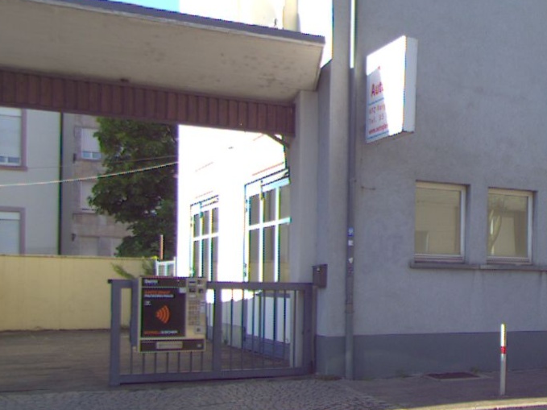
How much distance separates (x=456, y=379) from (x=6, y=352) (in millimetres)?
8938

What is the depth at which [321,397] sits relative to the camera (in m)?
10.3

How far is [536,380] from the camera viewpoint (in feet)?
36.9

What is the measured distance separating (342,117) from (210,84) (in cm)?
205

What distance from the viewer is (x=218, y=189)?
18599mm

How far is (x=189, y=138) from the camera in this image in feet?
71.1

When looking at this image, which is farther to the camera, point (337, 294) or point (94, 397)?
point (337, 294)

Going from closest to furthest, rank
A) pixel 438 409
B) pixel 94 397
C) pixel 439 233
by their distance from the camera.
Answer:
1. pixel 438 409
2. pixel 94 397
3. pixel 439 233

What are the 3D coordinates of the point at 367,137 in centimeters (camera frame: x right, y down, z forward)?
(148, -102, 1250)

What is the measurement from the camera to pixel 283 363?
12389mm

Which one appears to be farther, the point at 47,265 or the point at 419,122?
the point at 47,265

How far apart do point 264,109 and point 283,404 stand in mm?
4956

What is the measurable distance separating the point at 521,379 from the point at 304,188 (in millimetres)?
4448

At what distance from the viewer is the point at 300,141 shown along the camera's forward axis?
42.3 ft

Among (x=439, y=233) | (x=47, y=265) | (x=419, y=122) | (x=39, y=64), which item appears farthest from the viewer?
(x=47, y=265)

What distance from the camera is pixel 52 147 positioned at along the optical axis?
34915 millimetres

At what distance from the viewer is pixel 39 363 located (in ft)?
46.0

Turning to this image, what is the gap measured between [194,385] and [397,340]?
3333 millimetres

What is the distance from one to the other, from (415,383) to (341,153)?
141 inches

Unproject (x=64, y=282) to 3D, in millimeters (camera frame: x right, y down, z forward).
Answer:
(-6037, 2288, 25657)

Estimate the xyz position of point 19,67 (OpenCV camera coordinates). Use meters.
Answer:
(-3.30, -1.75, 11.99)

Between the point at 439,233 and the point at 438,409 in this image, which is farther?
the point at 439,233

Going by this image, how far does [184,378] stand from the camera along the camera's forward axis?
11741 mm
